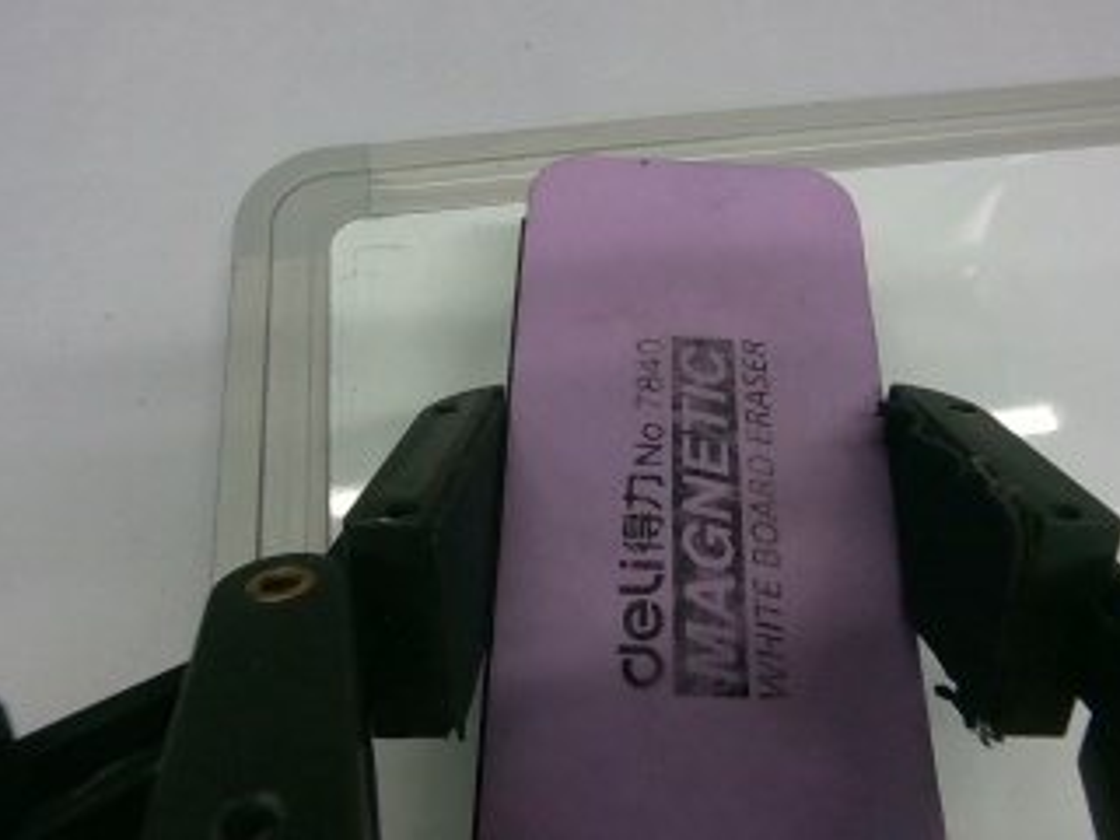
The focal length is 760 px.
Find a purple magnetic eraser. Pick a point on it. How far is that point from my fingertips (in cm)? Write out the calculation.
Where the fingertips would meet: pixel (692, 464), depth ~ 11.2 cm
Purple magnetic eraser: pixel (708, 712), depth ~ 7.5 cm
Forward = object depth - fingertip depth = 7.5 - 11.2 = -3.7 cm
Right of the fingertips ~ -0.2 cm
Down from the fingertips ~ 2.2 cm
Distance = sqrt(forward**2 + right**2 + down**2) = sqrt((-3.7)**2 + (-0.2)**2 + 2.2**2) = 4.3 cm
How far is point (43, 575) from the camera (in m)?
0.12
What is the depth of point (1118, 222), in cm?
14.9
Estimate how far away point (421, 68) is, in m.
0.17
